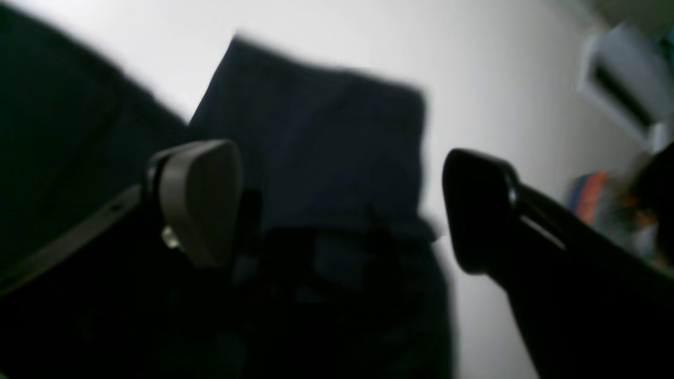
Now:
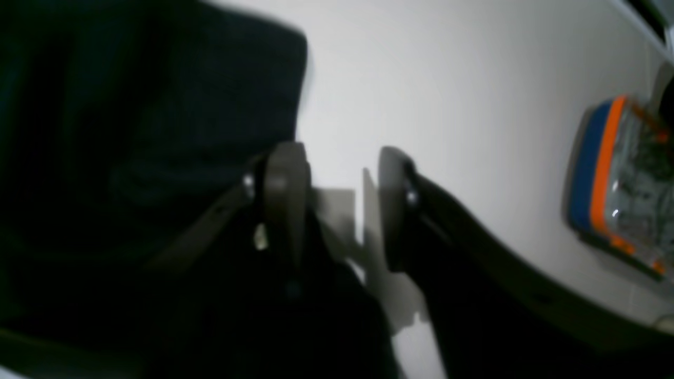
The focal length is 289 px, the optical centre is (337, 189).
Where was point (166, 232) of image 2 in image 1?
[350, 199]
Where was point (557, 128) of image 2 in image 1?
[555, 186]
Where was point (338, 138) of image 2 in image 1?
[435, 166]
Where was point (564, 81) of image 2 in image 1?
[562, 158]
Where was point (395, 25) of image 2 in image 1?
[471, 108]
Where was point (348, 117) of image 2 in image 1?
[441, 156]
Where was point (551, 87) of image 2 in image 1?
[553, 159]
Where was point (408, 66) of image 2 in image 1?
[476, 133]
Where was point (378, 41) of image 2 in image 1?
[462, 116]
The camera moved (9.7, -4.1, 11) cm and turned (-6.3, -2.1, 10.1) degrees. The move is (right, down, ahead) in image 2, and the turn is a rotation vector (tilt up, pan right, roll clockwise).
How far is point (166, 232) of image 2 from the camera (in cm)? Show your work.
Same point in image 1: (350, 199)
Lens distortion: small
Without the rotation = (350, 199) rotated by (6.3, 2.1, -10.1) degrees = (359, 164)
Parallax in x = 359 - 166 = 193 px
Pixels from centre = 359 - 337 = 22 px
Depth = (focal length * move right - pixels from centre * move ahead) / parallax = (289 * 9.7 - 22 * 11) / 193 = (2803.3 - 242) / 193 = 2561.3 / 193 = 13.3 cm
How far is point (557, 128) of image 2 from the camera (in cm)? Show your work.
Same point in image 1: (555, 186)
Lens distortion: small
Without the rotation = (555, 186) rotated by (6.3, 2.1, -10.1) degrees = (569, 113)
Parallax in y = 113 - 128 = -15 px
Pixels from centre = 113 - 189 = -76 px
Depth = (focal length * move down - pixels from centre * move ahead) / parallax = (289 * (-4.1) - (-76) * 11) / (-15) = (-1184.9 - (-836)) / (-15) = -348.9 / (-15) = 23.3 cm
